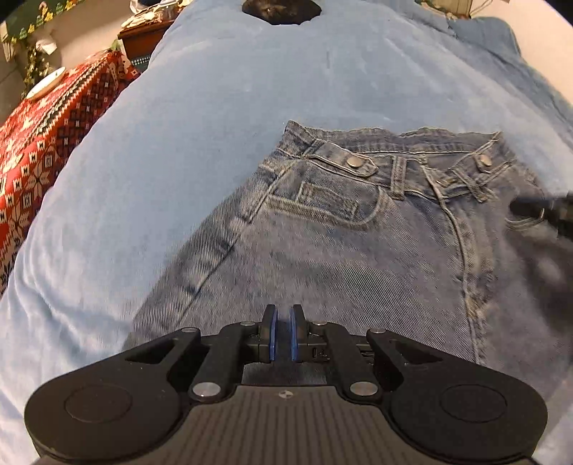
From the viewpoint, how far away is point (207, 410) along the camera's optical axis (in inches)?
2.01

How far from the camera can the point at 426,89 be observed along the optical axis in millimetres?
312

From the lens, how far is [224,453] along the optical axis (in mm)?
39

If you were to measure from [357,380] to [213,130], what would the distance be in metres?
0.272

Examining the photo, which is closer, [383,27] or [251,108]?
[251,108]

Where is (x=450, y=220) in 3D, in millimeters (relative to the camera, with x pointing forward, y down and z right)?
(205, -22, 145)

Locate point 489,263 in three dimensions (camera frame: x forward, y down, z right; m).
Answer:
(0.182, 0.015, 0.174)

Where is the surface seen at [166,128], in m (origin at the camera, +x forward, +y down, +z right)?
(0.256, -0.132, -0.137)

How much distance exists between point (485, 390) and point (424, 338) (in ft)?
0.428

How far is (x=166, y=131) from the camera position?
10.00 inches

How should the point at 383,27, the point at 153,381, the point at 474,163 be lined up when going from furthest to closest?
1. the point at 383,27
2. the point at 474,163
3. the point at 153,381

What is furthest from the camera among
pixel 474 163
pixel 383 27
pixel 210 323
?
pixel 383 27

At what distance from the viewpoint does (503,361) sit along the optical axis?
0.144 meters

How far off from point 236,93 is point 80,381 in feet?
1.112

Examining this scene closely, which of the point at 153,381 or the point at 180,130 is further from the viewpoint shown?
the point at 180,130

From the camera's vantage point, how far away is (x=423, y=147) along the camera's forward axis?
250 mm

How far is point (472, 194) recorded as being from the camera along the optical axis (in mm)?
213

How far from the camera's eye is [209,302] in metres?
0.175

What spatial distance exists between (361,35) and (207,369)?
629 millimetres

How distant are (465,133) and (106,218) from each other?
40.7cm

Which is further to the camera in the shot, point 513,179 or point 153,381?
point 513,179

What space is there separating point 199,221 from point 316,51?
1.275 ft

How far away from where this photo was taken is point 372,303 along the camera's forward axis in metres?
0.183
